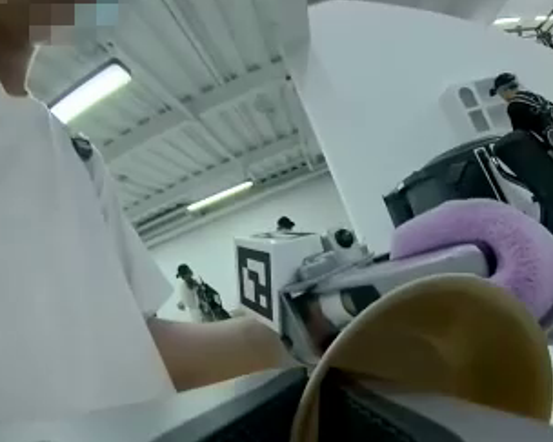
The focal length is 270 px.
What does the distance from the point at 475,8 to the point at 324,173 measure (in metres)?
5.595

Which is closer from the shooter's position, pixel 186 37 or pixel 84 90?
pixel 84 90

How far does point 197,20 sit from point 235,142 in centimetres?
203.5

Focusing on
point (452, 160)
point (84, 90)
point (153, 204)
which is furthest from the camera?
point (153, 204)

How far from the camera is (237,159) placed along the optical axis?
13.526 feet

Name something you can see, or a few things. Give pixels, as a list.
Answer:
- bowl (441, 351)
- cloth (495, 242)

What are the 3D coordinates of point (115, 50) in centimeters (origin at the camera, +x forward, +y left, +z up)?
(156.5, 108.5, 111.9)

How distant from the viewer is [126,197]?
4.028 m

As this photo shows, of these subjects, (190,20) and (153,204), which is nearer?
(190,20)

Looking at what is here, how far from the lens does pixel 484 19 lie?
4.679 metres

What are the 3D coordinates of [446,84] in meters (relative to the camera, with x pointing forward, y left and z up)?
(2.383, -1.731, 1.460)

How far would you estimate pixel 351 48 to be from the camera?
8.531 ft

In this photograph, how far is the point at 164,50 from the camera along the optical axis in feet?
6.038

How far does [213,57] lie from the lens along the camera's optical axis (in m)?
2.096

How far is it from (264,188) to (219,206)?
985 millimetres

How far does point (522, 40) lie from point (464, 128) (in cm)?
174.2

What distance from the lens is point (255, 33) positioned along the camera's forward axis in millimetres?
1976

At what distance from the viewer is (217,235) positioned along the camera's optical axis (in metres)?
5.497
